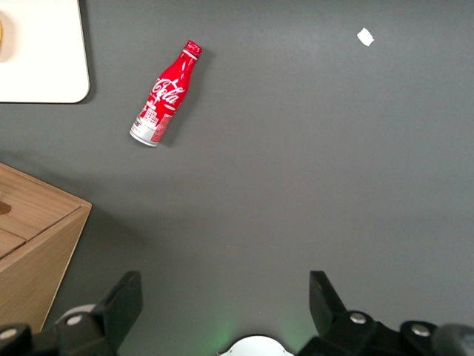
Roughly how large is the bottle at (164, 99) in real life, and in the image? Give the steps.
Physical size ≈ 18.7 cm
Edge pixels: (140, 142), (196, 43)
Size in pixels = √((196 - 140)² + (142 - 43)²) = 114 px
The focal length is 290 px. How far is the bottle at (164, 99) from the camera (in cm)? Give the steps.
Depth = focal length · physical size / size in pixels = 290 · 18.7 / 114 = 47.6 cm
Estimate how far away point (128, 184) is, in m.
0.561
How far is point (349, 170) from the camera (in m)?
0.564
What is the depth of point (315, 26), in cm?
49.2
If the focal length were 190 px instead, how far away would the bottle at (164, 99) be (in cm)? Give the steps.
Depth = focal length · physical size / size in pixels = 190 · 18.7 / 114 = 31.2 cm
